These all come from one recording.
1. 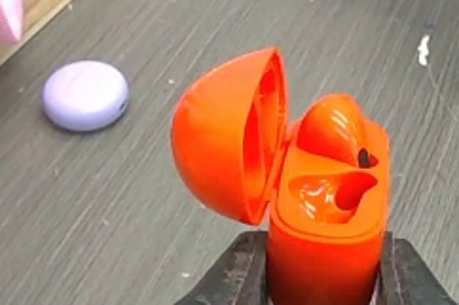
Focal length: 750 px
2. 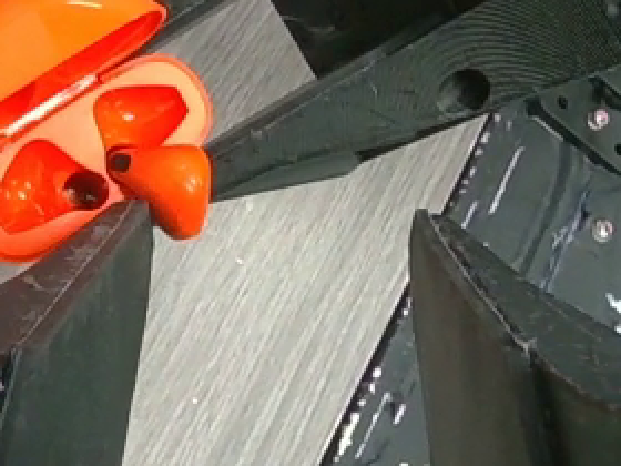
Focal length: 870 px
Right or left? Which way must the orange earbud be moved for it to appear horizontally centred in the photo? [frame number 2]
right
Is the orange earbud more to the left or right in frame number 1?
right
